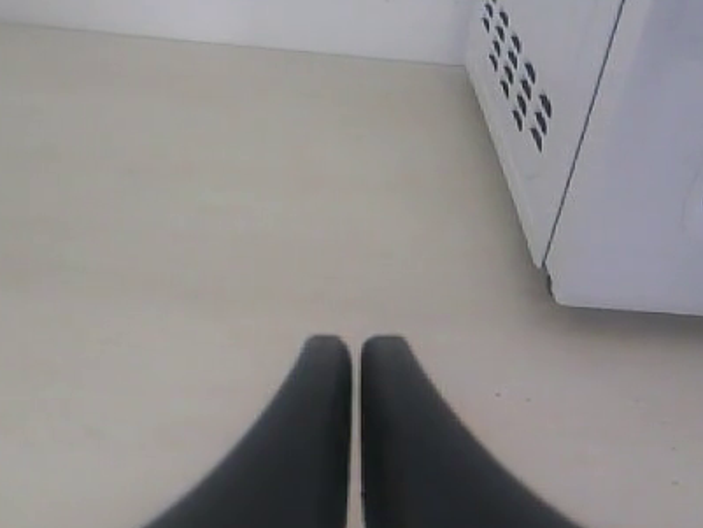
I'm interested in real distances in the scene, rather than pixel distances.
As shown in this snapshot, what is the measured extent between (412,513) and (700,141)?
1.092ft

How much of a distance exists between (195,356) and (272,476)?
314mm

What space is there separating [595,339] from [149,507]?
0.224 metres

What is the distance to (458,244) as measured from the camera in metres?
0.477

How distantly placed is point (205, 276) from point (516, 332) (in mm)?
156

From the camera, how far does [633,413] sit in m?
0.389

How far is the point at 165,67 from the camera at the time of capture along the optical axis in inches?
24.13

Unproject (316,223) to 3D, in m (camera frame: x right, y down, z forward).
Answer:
(-0.020, -0.023, 0.479)

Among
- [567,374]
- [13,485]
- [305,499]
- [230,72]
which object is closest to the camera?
[305,499]

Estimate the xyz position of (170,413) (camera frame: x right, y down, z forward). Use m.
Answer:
(-0.074, 0.060, 0.359)

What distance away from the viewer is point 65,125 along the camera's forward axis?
20.99 inches

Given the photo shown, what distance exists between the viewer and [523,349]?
0.414 m

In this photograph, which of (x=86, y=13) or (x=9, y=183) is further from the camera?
(x=86, y=13)

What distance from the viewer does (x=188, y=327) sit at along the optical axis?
401 millimetres

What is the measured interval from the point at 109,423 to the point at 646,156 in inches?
9.80

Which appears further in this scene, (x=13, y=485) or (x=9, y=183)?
(x=9, y=183)

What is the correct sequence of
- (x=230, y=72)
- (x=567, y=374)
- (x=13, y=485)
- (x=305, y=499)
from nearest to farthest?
(x=305, y=499), (x=13, y=485), (x=567, y=374), (x=230, y=72)

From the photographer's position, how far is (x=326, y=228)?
0.476 metres

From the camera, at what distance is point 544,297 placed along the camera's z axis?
0.447m

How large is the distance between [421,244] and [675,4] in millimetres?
192

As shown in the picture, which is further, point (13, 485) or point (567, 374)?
point (567, 374)

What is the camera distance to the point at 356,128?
57.3 cm

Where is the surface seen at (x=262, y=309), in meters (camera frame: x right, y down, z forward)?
(-0.043, 0.022, 0.417)
